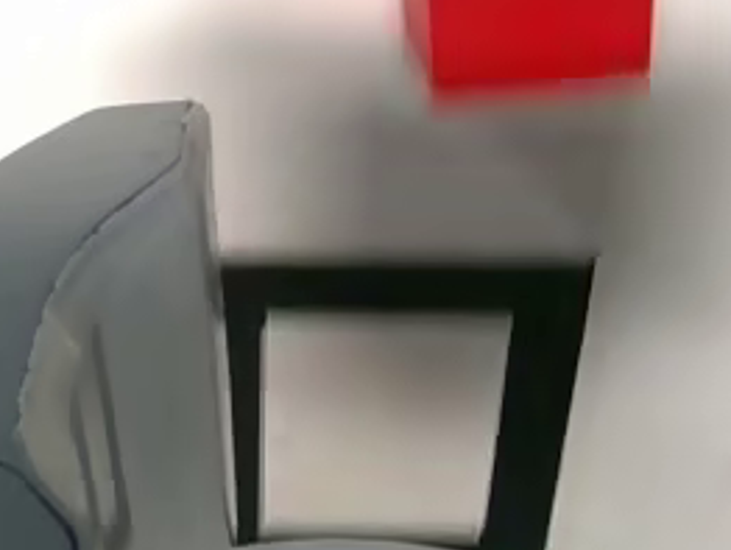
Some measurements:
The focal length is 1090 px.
**camera to point 484,263 distance pls
Roughly is fine.**
Around 27 cm.

**camera to point 584,154 distance pls
Roughly is fine.**
Around 26 cm.

**camera to point 592,124 distance pls
Roughly is fine.**
Around 25 cm.

**camera to point 461,509 distance pls
Roughly is fine.**
Around 31 cm.

**camera to point 400,336 distance pls
Roughly is fine.**
Around 28 cm.

**camera to point 590,261 distance pls
Roughly is fine.**
Around 27 cm.

**If I'm looking through this camera, how far away is point 269,277? Roughly is fine.**
Roughly 27 cm from the viewpoint.

